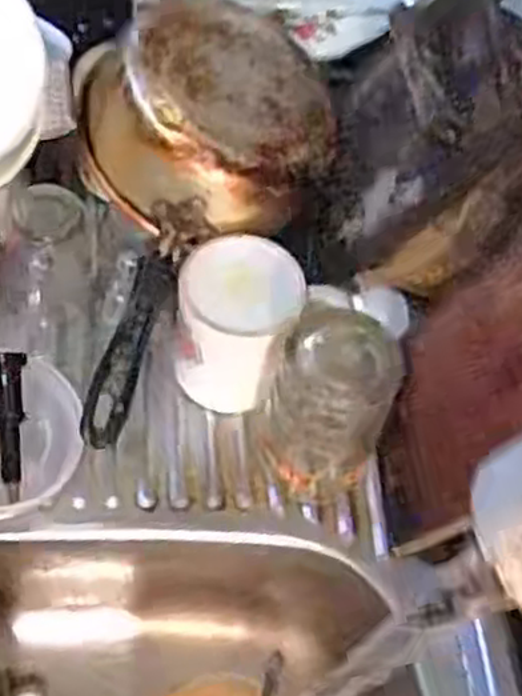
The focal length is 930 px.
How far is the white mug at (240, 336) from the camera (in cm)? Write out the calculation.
Edges: (240, 235), (240, 416)
Physical size ≈ 12.2 cm
Size in pixels = 416 − 235 = 181 px
Distance = focal length × physical size ÷ size in pixels = 930 × 12.2 ÷ 181 = 62.7 cm
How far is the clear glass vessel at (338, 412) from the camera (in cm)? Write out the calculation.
Edges: (364, 311), (288, 492)
Physical size ≈ 12.4 cm
Size in pixels = √((364 − 288)² + (492 − 311)²) = 196 px
Distance = focal length × physical size ÷ size in pixels = 930 × 12.4 ÷ 196 = 58.8 cm
